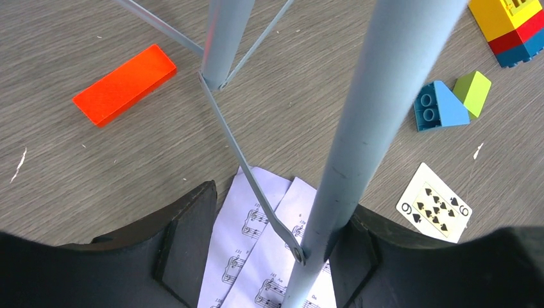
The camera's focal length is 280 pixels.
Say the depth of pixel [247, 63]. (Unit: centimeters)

25.6

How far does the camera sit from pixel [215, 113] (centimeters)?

24.0

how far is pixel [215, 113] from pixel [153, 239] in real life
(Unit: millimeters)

177

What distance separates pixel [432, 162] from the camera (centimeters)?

30.6

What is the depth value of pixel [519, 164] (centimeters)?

34.7

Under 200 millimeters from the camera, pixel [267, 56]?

no

